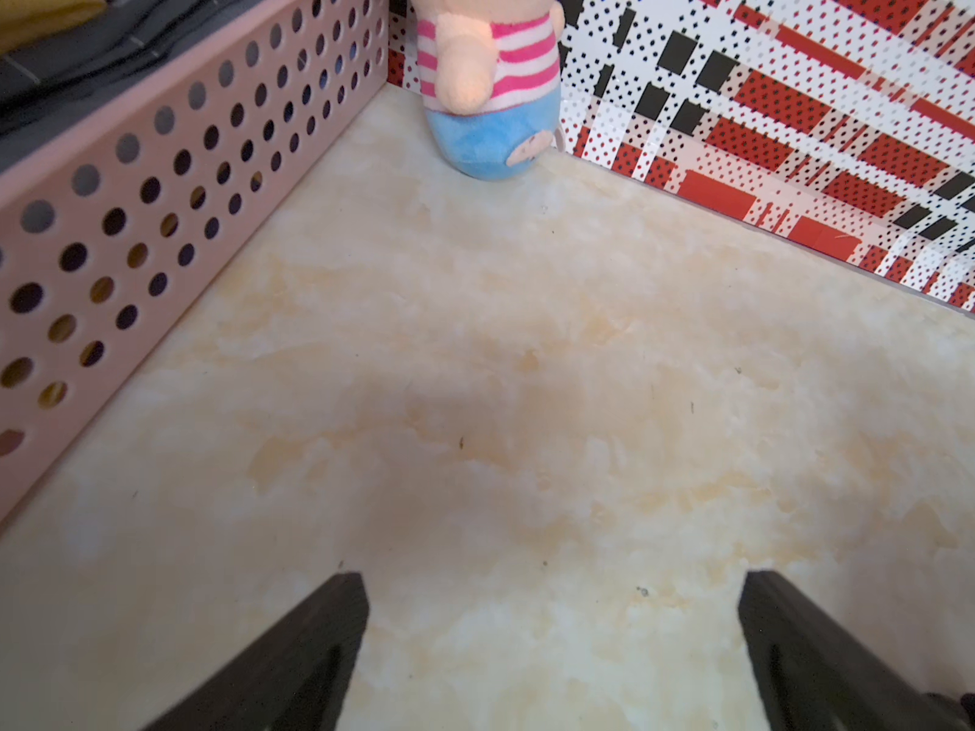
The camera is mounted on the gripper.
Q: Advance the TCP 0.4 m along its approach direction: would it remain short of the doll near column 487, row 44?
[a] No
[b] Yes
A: [a]
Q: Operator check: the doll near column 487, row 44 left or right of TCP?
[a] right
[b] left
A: [b]
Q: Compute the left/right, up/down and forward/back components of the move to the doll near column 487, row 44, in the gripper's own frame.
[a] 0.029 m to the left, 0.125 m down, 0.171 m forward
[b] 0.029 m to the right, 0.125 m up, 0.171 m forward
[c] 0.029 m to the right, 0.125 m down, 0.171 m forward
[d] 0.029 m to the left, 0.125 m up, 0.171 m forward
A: [d]
